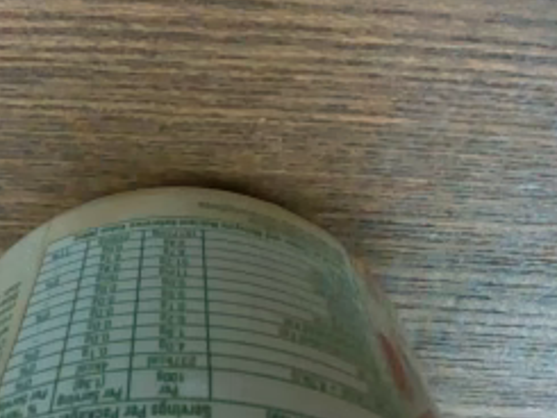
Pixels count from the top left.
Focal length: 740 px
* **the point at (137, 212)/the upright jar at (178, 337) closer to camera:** the upright jar at (178, 337)
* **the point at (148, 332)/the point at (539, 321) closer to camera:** the point at (148, 332)
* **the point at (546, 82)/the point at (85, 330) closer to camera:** the point at (85, 330)
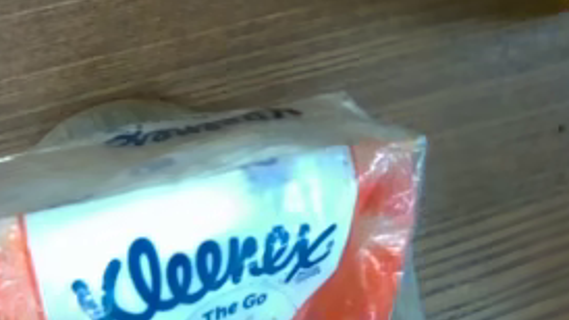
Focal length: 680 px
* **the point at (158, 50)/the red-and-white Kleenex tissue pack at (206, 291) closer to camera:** the red-and-white Kleenex tissue pack at (206, 291)
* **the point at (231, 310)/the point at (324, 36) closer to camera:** the point at (231, 310)
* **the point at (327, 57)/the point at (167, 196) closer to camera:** the point at (167, 196)
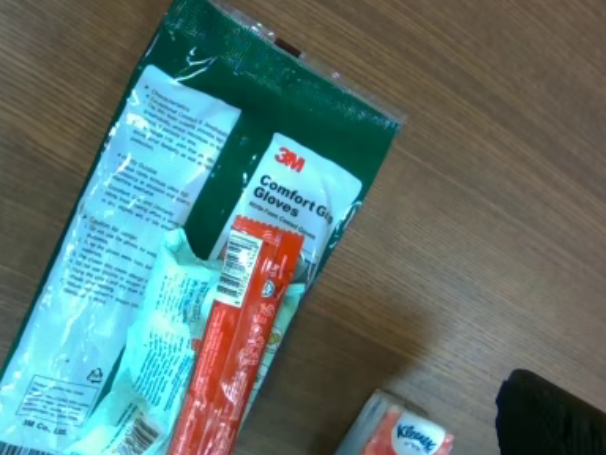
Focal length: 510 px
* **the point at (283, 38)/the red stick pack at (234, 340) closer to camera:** the red stick pack at (234, 340)
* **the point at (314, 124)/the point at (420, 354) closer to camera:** the point at (314, 124)
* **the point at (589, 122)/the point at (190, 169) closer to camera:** the point at (190, 169)
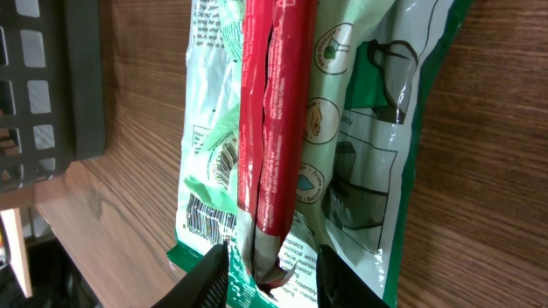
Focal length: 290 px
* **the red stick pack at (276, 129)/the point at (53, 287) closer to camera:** the red stick pack at (276, 129)
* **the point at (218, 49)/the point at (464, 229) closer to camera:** the point at (464, 229)
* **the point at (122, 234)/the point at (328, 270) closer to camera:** the point at (328, 270)
